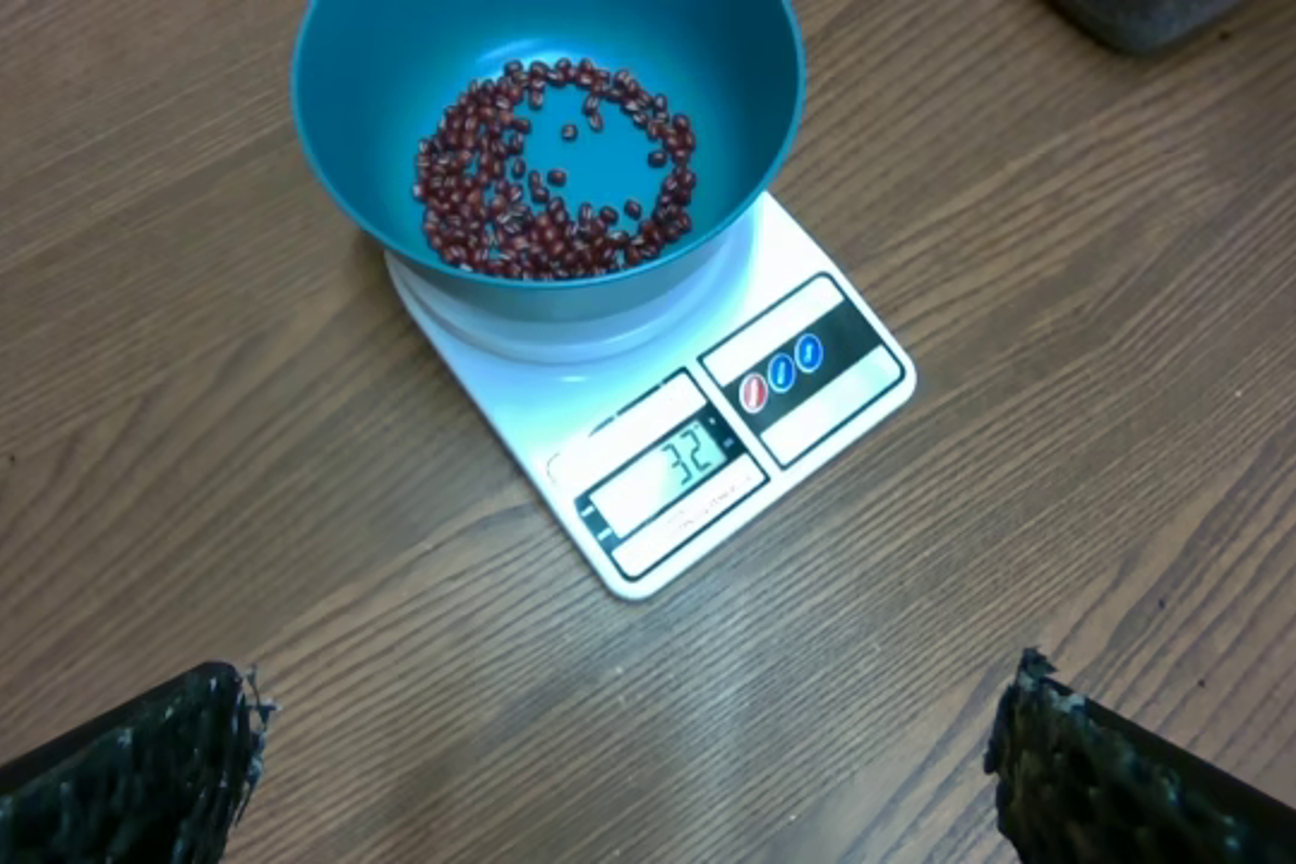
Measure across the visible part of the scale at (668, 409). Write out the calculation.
True size ~ 15.0 cm
Opposite edges: (503, 439), (800, 227)
Size in pixels = sqrt((800 - 503)**2 + (439 - 227)**2) = 365 px
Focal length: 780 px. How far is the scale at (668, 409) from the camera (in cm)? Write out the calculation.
Depth = focal length * true size / size in pixels = 780 * 15.0 / 365 = 32.1 cm
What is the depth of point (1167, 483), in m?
0.317
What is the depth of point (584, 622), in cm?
29.6
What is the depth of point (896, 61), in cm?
38.1
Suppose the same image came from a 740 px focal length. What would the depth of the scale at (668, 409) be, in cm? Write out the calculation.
Depth = focal length * true size / size in pixels = 740 * 15.0 / 365 = 30.4 cm
